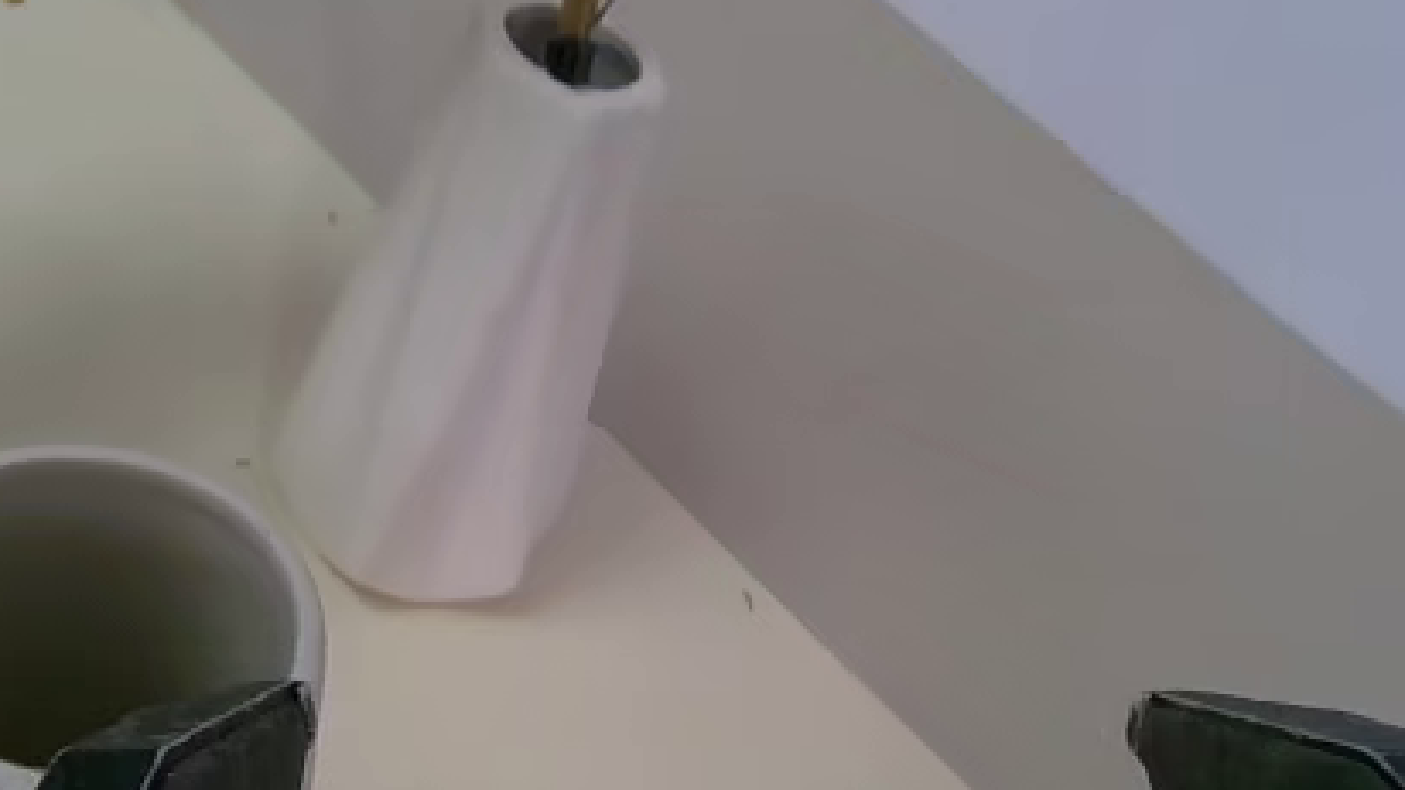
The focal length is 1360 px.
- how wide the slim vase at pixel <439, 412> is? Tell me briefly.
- Probably around 5.9 centimetres.
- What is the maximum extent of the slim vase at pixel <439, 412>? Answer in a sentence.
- I make the slim vase at pixel <439, 412> about 15.0 centimetres.
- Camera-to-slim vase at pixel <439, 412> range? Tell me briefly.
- 32.3 centimetres.
